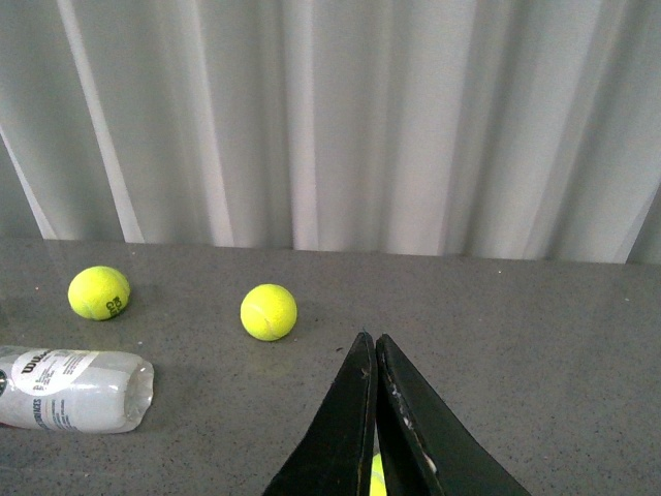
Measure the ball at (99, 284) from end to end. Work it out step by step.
Real size ≈ 6.9 cm
Edge pixels: (99, 266), (99, 319)
Size in the image = 319 - 266 = 53 px
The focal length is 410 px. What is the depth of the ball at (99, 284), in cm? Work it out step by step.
Distance from the camera = focal length × real size / size in the image = 410 × 6.9 / 53 = 53.4 cm
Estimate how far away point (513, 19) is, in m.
0.527
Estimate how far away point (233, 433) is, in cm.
38.8
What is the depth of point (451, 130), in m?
0.578
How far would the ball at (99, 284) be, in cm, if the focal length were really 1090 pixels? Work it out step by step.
Distance from the camera = focal length × real size / size in the image = 1090 × 6.9 / 53 = 141.9 cm
